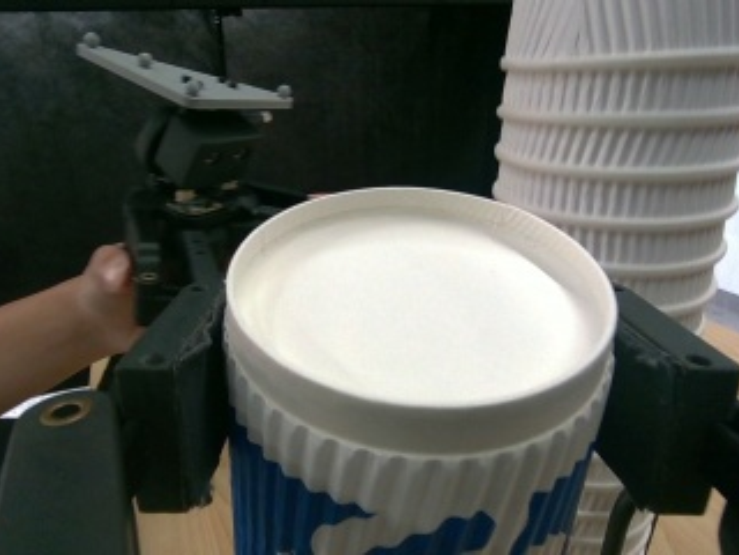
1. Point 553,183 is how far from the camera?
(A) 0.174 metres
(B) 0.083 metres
(A)
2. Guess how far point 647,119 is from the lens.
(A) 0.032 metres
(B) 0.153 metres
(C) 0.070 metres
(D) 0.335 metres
(B)
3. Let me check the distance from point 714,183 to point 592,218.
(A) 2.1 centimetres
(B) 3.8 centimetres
(B)
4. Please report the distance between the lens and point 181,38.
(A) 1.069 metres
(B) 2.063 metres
(A)
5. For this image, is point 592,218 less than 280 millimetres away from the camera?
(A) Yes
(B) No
(A)
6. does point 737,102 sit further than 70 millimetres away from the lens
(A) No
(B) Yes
(B)
